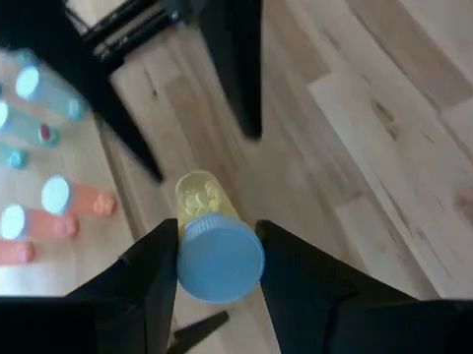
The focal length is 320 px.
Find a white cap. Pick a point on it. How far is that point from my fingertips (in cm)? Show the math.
Where the fingertips would meet: pixel (222, 235), depth ≈ 11.0 cm
White cap: pixel (56, 190), depth ≈ 22.9 cm
Ahead = object depth - fingertip depth = 22.9 - 11.0 = 11.9 cm
Right of the fingertips ≈ -10.8 cm
Down from the fingertips ≈ -1.1 cm
Total distance = sqrt(ahead^2 + right^2 + down^2) = sqrt(11.9^2 + (-10.8)^2 + (-1.1)^2) = 16.1 cm
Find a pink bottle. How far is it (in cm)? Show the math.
Location: (26, 222)
Opposite edges: (0, 222), (78, 222)
Size in pixels = 78 - 0 = 78 px
Real size ≈ 6.3 cm
Distance from the camera = focal length * real size / size in pixels = 320 * 6.3 / 78 = 25.8 cm
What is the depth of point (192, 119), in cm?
43.4
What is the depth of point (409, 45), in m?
0.347
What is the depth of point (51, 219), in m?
0.265
